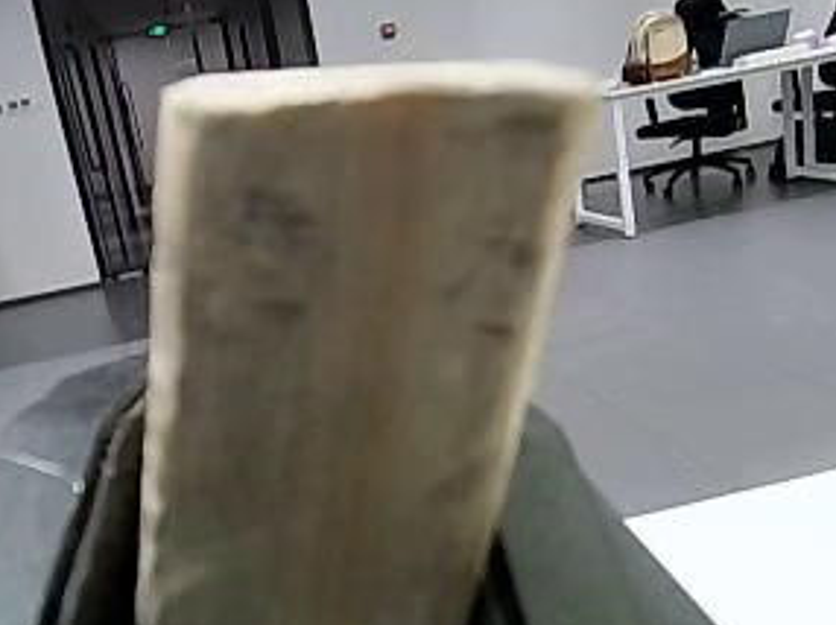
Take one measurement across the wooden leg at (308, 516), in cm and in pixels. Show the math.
Actual span: about 2.5 cm
Opposite edges: (143, 508), (494, 526)
Apparent span = sqrt((494 - 143)^2 + (526 - 508)^2) = 351 px
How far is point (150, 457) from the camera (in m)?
0.062
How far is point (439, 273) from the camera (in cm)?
5.7
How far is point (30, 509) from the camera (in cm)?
6.5
